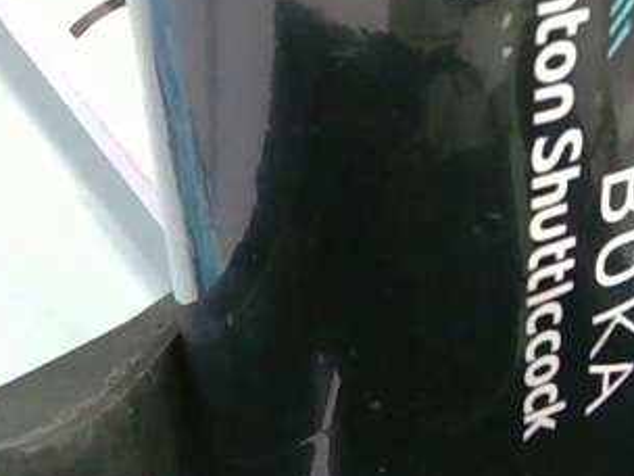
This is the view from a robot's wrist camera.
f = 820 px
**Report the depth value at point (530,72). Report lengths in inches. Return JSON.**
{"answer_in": 2.6}

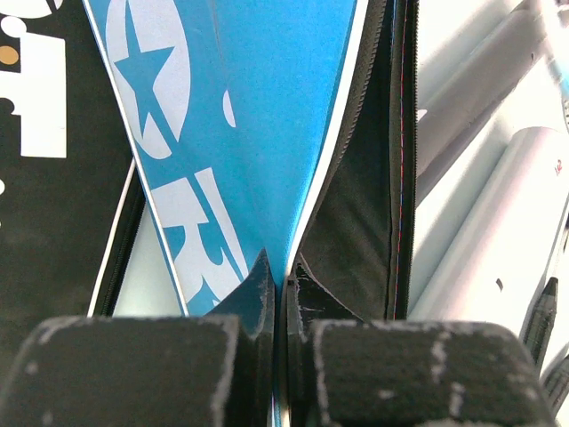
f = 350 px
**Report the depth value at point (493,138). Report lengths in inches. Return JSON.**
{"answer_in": 17.6}

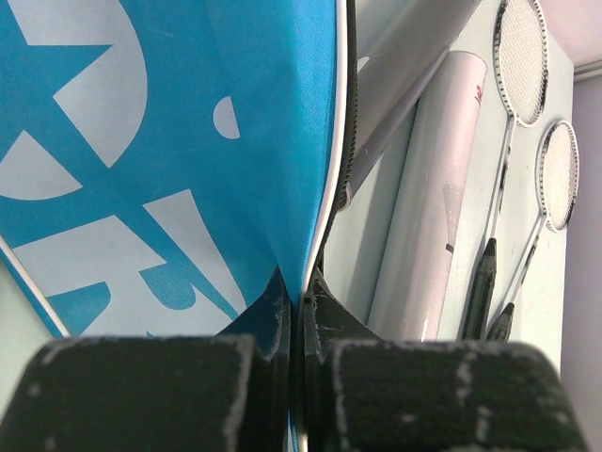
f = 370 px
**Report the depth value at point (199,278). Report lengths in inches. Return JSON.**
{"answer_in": 9.2}

